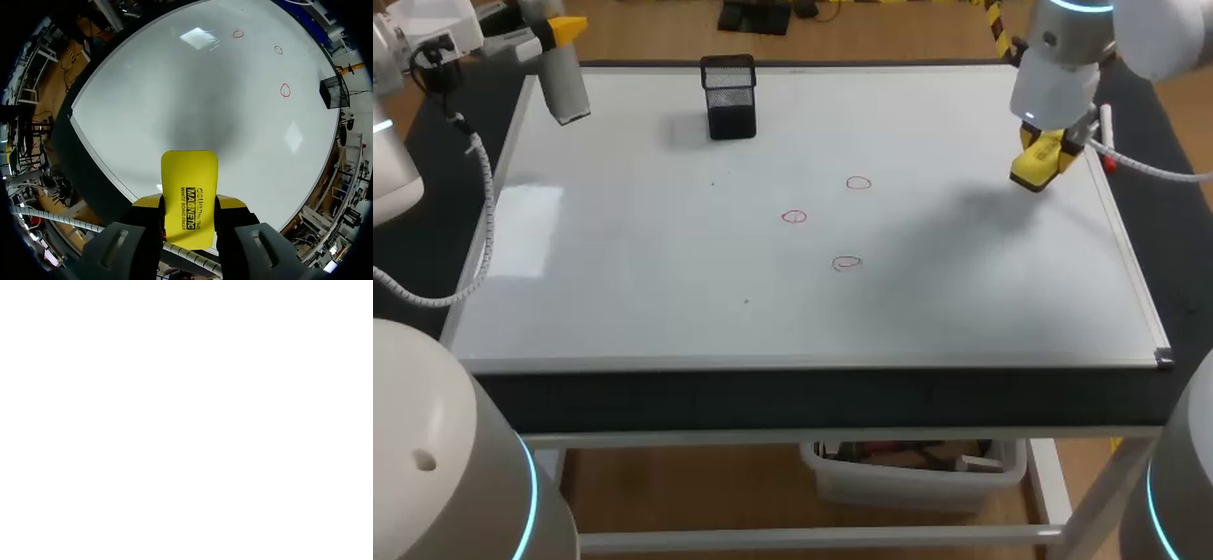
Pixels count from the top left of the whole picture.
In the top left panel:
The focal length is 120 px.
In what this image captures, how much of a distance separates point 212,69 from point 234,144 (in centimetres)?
12.7

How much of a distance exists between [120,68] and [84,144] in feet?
0.53

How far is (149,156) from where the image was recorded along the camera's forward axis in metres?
0.18

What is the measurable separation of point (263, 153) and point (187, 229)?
169 millimetres

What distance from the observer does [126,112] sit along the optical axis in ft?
0.58

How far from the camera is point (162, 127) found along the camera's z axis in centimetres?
17.8

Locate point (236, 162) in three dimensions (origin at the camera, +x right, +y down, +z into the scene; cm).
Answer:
(7.3, 3.1, 18.2)

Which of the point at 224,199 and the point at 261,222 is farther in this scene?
the point at 261,222

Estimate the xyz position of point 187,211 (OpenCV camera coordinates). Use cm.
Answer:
(-0.2, 5.4, 8.7)

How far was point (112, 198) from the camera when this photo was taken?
185mm

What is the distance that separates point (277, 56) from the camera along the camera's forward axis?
17.0cm

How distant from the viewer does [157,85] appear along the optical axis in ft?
0.57

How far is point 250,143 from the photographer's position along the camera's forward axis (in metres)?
0.18

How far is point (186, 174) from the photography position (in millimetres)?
89

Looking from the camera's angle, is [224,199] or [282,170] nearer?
[224,199]

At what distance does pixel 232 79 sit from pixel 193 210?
0.19 metres
